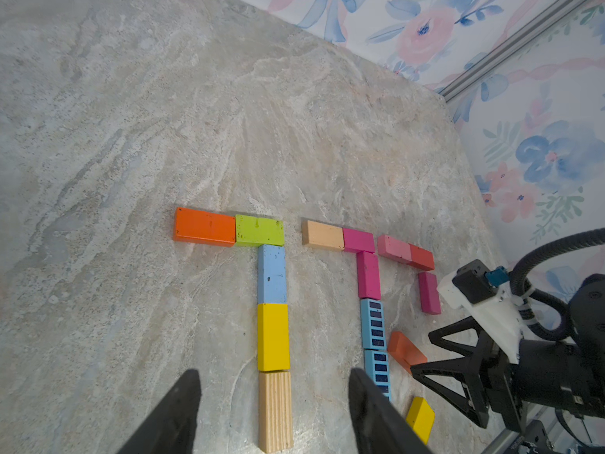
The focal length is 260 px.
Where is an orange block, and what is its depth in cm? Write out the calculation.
Location: (199, 226)
Endpoints: (174, 223), (235, 230)
Span in pixels = sqrt((235 - 174)^2 + (230 - 223)^2) = 61 px
Physical span ≈ 6.1 cm
Distance = focal length * physical span / span in pixels = 260 * 6.1 / 61 = 26.0 cm
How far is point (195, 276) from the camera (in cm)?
26.4
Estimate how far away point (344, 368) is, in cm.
31.6
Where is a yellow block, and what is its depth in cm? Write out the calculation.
Location: (271, 312)
Endpoints: (257, 337), (288, 337)
Span in pixels = 288 - 257 = 31 px
Physical span ≈ 3.3 cm
Distance = focal length * physical span / span in pixels = 260 * 3.3 / 31 = 27.7 cm
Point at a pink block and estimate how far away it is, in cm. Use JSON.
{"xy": [368, 271], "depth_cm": 36.6}
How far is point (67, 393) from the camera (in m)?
0.20
